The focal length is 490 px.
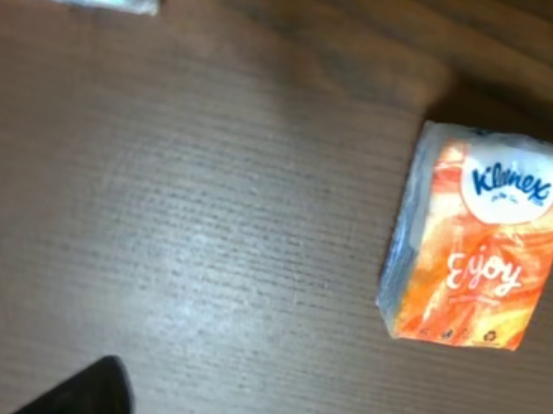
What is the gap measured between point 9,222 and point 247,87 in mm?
99

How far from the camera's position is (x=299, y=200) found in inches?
7.06

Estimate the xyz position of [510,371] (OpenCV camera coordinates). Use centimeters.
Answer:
(10.1, 7.2, 19.9)

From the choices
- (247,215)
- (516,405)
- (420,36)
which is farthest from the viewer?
(516,405)

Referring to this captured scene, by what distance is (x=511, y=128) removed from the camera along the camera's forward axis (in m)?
0.164

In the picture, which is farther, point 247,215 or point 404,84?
point 247,215

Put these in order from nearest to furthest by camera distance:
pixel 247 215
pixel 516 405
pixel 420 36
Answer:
1. pixel 420 36
2. pixel 247 215
3. pixel 516 405

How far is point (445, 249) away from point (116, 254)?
12.0cm

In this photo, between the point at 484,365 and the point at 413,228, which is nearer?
the point at 413,228

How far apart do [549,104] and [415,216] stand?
6.4 cm

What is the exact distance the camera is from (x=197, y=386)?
0.211 m

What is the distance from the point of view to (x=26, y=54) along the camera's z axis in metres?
0.169

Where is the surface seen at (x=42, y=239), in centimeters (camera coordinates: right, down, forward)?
(-8.4, 1.2, 19.1)

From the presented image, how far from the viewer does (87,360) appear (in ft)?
0.685

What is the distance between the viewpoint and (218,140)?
0.570 feet

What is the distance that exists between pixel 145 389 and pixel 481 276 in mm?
145

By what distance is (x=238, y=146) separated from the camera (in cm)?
17.4

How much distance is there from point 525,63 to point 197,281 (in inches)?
5.64

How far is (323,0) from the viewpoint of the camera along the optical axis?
6.14 inches

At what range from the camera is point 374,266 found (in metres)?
0.186

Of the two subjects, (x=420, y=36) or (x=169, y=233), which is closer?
(x=420, y=36)

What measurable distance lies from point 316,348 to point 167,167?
9.3cm

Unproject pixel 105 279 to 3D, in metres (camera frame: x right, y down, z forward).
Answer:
(-0.063, 0.028, 0.196)
